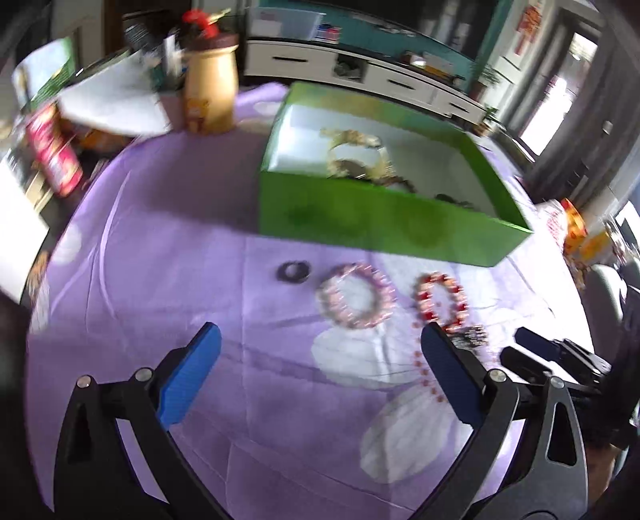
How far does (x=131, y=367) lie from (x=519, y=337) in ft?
1.093

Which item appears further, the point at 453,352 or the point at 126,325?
the point at 126,325

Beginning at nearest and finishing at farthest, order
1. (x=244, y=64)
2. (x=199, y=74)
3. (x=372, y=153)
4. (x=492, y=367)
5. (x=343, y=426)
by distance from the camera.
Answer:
(x=343, y=426) < (x=492, y=367) < (x=199, y=74) < (x=372, y=153) < (x=244, y=64)

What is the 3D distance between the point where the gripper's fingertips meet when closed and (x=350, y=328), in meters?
0.058

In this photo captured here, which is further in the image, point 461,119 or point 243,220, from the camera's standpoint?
point 461,119

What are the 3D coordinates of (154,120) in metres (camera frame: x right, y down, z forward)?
(-0.204, -0.164, 0.219)

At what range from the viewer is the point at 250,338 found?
6.27 inches

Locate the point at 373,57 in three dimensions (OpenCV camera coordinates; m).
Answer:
(0.373, -1.382, 1.300)

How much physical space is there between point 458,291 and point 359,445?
0.172m

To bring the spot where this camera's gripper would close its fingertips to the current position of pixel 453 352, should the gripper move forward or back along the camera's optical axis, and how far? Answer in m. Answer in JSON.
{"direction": "back", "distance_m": 0.049}

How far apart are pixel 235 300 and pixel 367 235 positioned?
0.391ft

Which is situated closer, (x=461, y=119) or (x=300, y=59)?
(x=300, y=59)

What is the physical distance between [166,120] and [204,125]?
5.4cm

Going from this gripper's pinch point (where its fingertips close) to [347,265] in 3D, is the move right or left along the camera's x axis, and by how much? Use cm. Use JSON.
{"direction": "right", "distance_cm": 2.4}

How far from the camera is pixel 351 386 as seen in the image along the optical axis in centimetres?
15.4

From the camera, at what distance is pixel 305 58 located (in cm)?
128.1

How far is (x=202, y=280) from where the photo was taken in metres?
0.174

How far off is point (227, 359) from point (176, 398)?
89mm

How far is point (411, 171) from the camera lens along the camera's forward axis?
0.320m

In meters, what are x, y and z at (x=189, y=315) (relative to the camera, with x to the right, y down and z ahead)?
(-0.094, 0.045, 0.157)

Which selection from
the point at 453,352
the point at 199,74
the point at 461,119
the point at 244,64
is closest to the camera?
the point at 453,352

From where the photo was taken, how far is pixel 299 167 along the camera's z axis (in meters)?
0.271

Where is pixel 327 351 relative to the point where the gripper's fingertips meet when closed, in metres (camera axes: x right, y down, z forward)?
(0.005, 0.035, 0.035)

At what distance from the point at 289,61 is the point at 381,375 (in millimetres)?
1816

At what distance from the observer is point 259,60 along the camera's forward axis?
4.098 feet

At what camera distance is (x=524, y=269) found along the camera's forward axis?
0.271m

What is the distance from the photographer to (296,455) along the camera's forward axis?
0.119m
